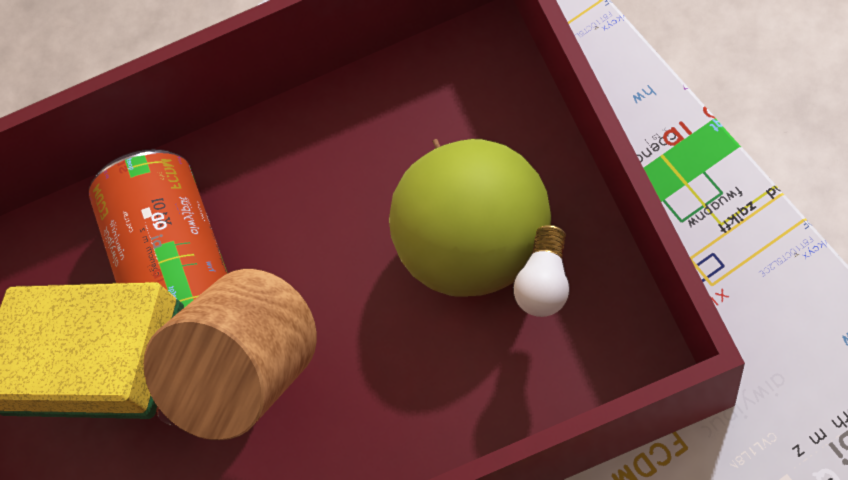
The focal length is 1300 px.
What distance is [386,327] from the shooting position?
2.120 feet

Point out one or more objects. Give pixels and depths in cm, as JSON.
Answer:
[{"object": "cylinder", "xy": [230, 354], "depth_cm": 53.1}]

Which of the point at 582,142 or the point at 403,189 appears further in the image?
the point at 582,142

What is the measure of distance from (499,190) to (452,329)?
8.9 cm

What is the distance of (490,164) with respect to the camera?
590mm

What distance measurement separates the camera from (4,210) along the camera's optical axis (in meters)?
0.703

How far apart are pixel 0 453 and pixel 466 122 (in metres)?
0.292

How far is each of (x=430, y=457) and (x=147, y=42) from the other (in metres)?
1.311

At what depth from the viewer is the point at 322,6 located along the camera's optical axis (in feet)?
2.128

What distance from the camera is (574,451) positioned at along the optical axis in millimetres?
563

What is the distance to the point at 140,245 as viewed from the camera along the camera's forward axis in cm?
62.6

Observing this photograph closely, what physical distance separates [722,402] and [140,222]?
0.289 metres

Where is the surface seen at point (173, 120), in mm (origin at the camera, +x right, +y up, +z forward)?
(-133, 63, 688)

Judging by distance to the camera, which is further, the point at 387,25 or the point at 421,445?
the point at 387,25

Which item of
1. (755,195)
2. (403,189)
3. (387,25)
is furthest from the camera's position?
(387,25)

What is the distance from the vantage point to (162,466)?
2.099 ft

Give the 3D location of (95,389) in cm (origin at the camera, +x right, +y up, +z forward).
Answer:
(-14.6, -6.6, 57.4)

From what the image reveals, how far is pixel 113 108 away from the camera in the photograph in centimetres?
65.8
